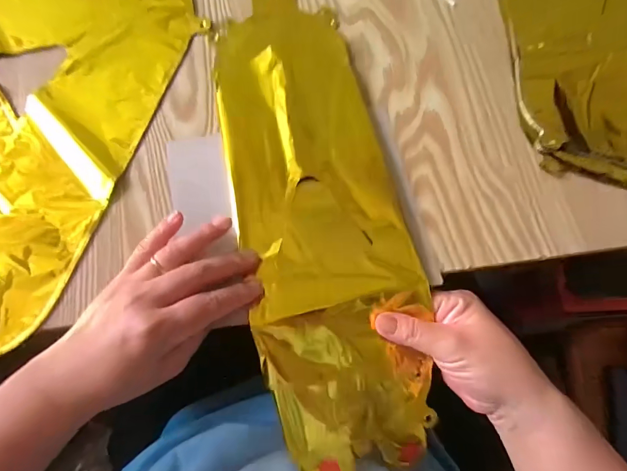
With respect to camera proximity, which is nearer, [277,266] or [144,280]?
[144,280]

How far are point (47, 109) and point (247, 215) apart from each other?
20.3 cm

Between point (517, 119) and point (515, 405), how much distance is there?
24.0cm

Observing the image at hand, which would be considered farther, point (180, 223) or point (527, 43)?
point (527, 43)

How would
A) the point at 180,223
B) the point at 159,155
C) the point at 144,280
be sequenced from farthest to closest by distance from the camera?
the point at 159,155, the point at 180,223, the point at 144,280

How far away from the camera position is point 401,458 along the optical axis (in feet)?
1.007

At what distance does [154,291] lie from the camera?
0.800 ft

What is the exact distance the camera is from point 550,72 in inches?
14.55

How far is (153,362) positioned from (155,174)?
6.07 inches

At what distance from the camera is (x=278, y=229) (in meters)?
0.306

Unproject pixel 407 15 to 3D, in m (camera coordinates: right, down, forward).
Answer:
(0.091, -0.215, 0.388)

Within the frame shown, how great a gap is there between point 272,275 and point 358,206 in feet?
0.283

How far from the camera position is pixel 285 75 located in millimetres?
345

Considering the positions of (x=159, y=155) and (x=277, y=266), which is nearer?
(x=277, y=266)

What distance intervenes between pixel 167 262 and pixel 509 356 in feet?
0.788

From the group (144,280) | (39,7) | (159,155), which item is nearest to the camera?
(144,280)

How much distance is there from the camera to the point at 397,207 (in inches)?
12.32

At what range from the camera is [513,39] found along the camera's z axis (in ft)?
1.251

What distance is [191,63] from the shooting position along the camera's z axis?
357 millimetres

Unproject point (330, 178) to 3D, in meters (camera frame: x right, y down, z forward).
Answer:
(0.013, -0.046, 0.317)

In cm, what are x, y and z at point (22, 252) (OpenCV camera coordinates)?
(-22.4, 1.3, 29.1)

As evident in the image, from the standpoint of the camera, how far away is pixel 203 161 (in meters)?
0.322

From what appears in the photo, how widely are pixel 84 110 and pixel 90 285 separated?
15.4 centimetres
